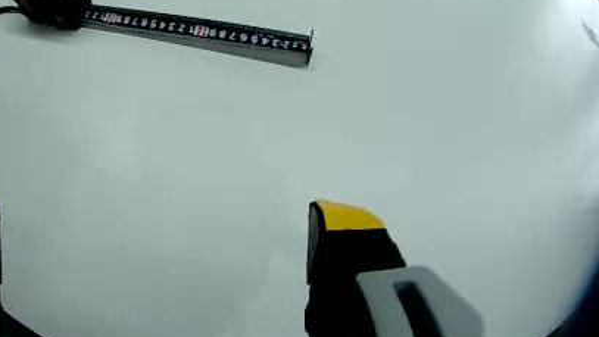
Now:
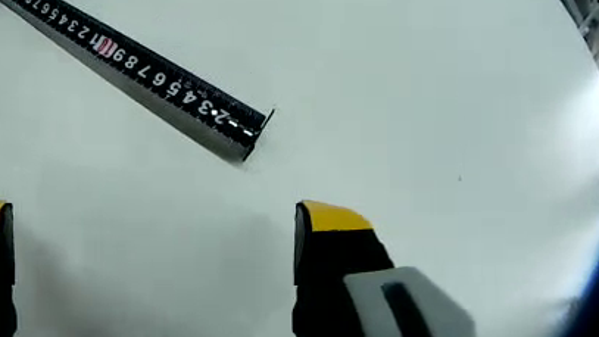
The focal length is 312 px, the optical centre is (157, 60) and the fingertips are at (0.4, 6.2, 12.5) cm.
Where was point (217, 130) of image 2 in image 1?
[288, 50]
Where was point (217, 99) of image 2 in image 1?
[280, 36]
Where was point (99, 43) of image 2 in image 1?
[196, 30]
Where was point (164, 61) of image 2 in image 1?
[241, 26]
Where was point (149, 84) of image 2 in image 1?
[239, 41]
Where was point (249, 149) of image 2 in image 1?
[308, 56]
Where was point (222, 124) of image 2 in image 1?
[289, 47]
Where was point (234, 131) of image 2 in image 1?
[297, 49]
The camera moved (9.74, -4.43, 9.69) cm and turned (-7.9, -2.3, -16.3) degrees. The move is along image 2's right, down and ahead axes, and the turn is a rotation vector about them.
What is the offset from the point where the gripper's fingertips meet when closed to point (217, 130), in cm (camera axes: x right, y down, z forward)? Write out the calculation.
Match in image 1: (288, 50)
Lens distortion: too large to triangulate
Estimated depth ~ 15.4 cm
Right of the camera ~ 3.1 cm
Down from the camera ~ 3.6 cm
From the fingertips = (right, down, depth) - fingertips = (3.1, 3.6, 15.4) - (0.4, 6.2, 12.5) = (2.7, -2.6, 2.9) cm
Between the fingers? no
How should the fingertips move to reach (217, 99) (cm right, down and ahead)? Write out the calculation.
Match in image 1: (280, 36)
Lens distortion: too large to triangulate
Estimated depth ~ 16.2 cm
Right of the camera = (x - centre x) * depth / focal length = (217 - 157) * 16.2 / 312 = 3.1 cm
Down from the camera = (y - centre y) * depth / focal length = (99 - 60) * 16.2 / 312 = 2.0 cm
From the fingertips = (right, down, depth) - fingertips = (3.1, 2.0, 16.2) - (0.4, 6.2, 12.5) = (2.7, -4.2, 3.7) cm
Between the fingers? no
